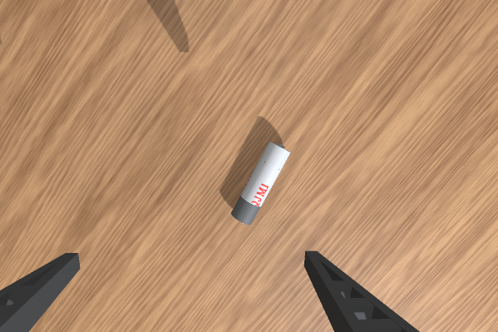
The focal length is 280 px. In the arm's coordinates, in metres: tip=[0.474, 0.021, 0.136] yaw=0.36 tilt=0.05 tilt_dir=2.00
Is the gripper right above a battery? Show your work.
Battery: at (260, 182)
Spot straight below the gripper: (207, 201)
Offset right in the image ~ 0.032 m
Offset up in the image ~ 0.017 m
Image right, in the arm's axes = (cos(yaw), sin(yaw)) = (cos(0.36), sin(0.36)) = (0.936, 0.352)
Image up, in the arm's axes = (-sin(yaw), cos(yaw)) = (-0.352, 0.936)
Move = offset right * image right + offset up * image up = 0.032 * (0.936, 0.352) + 0.017 * (-0.352, 0.936) = (0.024, 0.027) m
New position = tip + move = (0.474, 0.021) + (0.024, 0.027) = (0.498, 0.048) m
Length of the move = sqrt(0.024**2 + 0.027**2) = 0.036 m
Lined up (within 0.02 m)? 0.036 >= 0.02, so no
